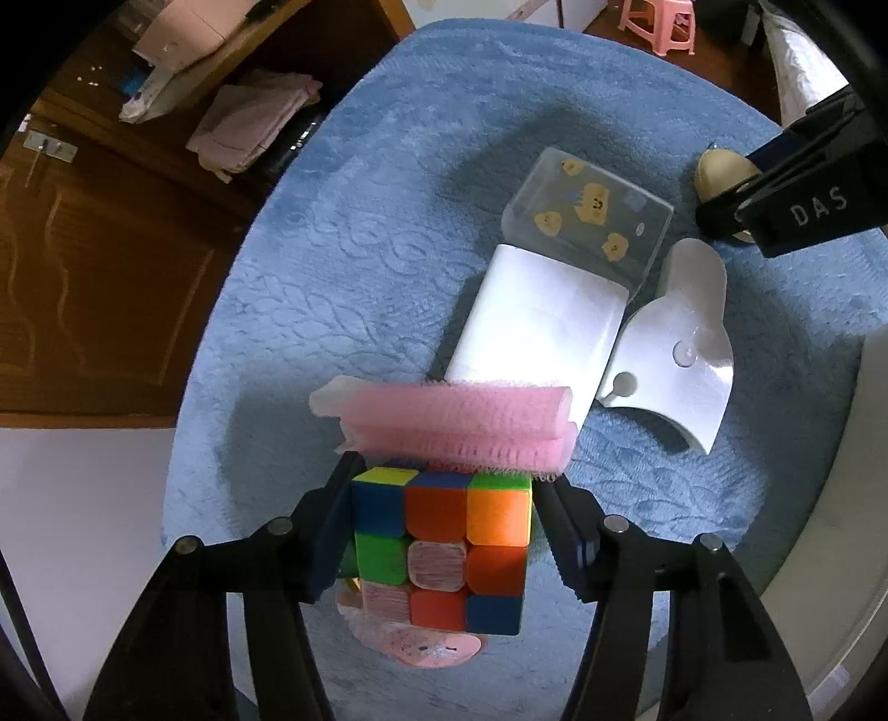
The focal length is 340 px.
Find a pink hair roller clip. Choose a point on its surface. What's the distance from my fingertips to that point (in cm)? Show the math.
Where the fingertips would meet: at (444, 460), depth ≈ 13.1 cm
Pink hair roller clip: at (455, 425), depth ≈ 9.7 cm
Ahead = object depth - fingertip depth = 9.7 - 13.1 = -3.4 cm
Right of the fingertips ≈ 0.3 cm
Down from the fingertips ≈ -1.9 cm
Straight-line distance = √(ahead² + right² + down²) = √((-3.4)² + 0.3² + (-1.9)²) = 3.9 cm
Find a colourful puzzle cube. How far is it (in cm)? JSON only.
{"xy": [439, 547], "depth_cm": 8.9}
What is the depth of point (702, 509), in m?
0.112
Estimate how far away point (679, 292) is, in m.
0.107
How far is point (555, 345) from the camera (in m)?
0.109
